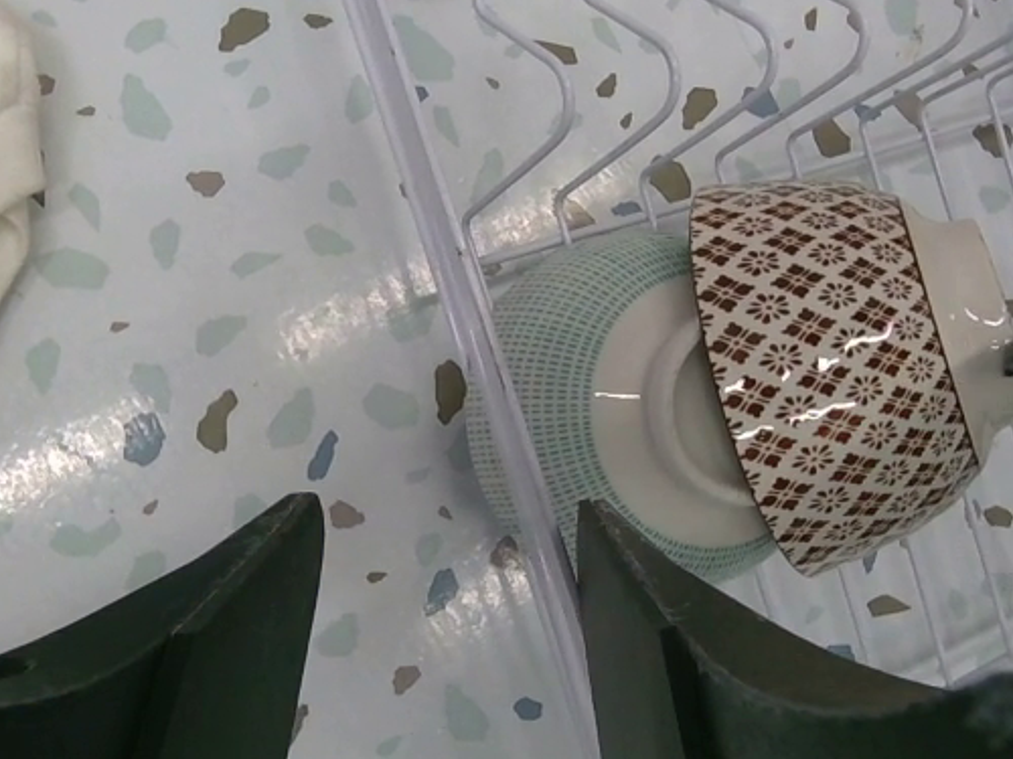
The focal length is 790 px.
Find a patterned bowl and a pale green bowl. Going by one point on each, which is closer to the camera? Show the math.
Patterned bowl: pixel (853, 316), depth ~ 17.6 cm
Pale green bowl: pixel (556, 316), depth ~ 19.9 cm
Compare the depths: 17.6 < 19.9
Answer: patterned bowl
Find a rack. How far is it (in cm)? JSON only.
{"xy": [949, 75], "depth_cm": 31.6}
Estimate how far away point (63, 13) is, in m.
0.240
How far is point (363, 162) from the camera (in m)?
0.259
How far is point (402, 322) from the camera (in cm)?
25.8
